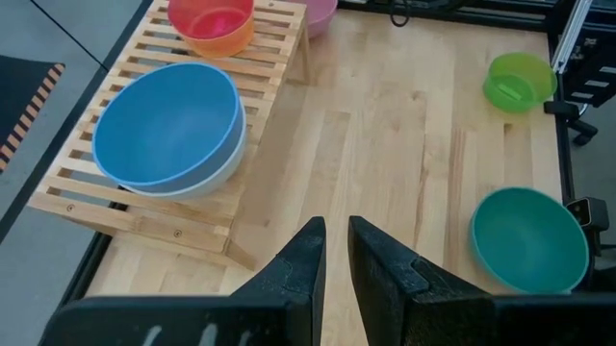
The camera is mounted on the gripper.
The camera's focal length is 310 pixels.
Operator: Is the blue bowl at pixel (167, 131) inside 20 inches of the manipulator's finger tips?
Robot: Yes
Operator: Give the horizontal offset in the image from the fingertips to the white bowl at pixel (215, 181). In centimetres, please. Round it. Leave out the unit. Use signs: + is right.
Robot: -10
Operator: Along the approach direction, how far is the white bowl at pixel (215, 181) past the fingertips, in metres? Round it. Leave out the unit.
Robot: 0.19
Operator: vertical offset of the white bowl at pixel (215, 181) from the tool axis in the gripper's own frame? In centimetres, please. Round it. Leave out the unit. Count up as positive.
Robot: -5
